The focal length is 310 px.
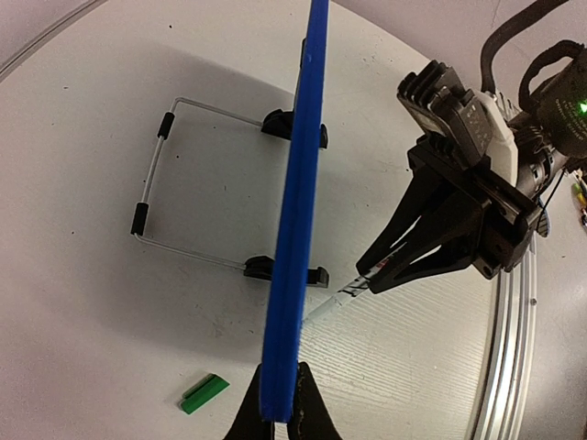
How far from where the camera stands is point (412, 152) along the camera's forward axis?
19.9cm

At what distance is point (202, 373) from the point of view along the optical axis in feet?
0.726

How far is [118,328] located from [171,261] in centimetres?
7.3

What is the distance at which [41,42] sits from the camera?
29.1 cm

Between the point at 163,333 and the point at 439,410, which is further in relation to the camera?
the point at 439,410

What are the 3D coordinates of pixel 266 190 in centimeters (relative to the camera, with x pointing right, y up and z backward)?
(-1.9, 2.4, -30.4)

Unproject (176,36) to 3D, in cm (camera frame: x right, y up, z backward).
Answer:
(-14.7, 23.9, -35.5)

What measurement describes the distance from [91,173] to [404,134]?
0.390m

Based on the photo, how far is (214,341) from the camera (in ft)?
0.770

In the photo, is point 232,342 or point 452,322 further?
point 452,322

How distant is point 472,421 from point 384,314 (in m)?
0.192

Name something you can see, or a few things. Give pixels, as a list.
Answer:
- wire stand (140, 218)

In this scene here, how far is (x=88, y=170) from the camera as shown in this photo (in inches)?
10.01

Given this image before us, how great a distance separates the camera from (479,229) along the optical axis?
0.551 feet

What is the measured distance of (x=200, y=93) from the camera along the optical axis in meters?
0.327

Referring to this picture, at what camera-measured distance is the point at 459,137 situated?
12.2cm

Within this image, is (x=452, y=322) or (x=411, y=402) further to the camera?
(x=452, y=322)

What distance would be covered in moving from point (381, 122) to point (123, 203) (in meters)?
0.333
